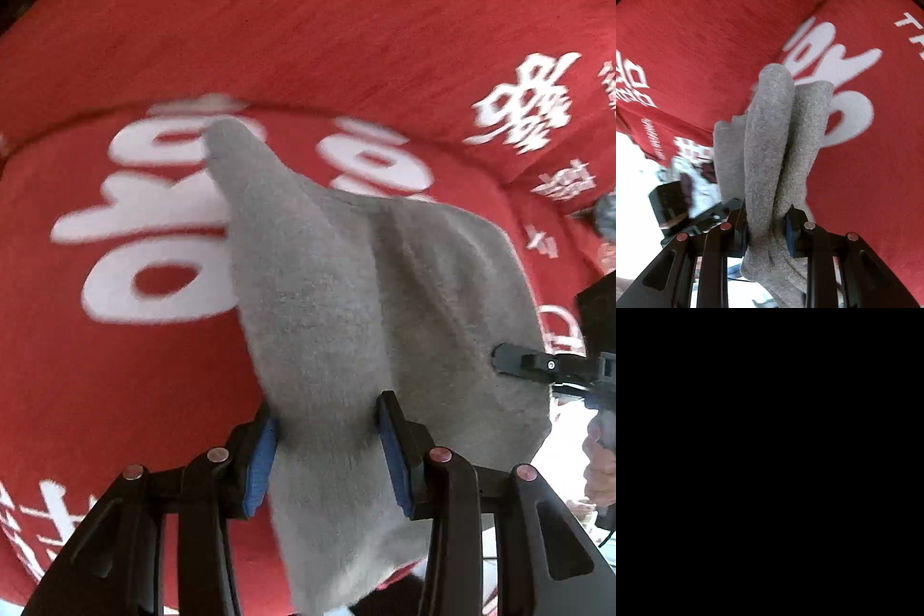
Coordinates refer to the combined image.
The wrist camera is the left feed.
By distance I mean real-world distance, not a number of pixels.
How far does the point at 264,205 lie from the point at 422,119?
277 millimetres

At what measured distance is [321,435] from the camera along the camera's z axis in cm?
11.7

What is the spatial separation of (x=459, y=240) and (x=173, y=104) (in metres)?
0.280

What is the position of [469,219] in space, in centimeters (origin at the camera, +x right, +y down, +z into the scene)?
(12.5, -7.1, 19.5)

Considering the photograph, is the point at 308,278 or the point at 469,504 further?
the point at 308,278

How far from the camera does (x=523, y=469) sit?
0.187 ft

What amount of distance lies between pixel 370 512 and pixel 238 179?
17.9 cm

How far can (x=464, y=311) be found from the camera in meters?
0.167

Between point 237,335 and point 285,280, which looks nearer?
point 285,280

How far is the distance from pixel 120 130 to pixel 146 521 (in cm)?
28.7

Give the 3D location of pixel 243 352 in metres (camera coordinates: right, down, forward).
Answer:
(-0.041, 0.028, 0.181)

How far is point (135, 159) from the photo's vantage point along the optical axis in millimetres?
190

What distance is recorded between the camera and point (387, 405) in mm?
108

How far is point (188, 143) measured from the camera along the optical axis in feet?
0.677

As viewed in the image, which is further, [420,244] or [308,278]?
[420,244]

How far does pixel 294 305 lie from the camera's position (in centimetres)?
12.7

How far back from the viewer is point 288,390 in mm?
121
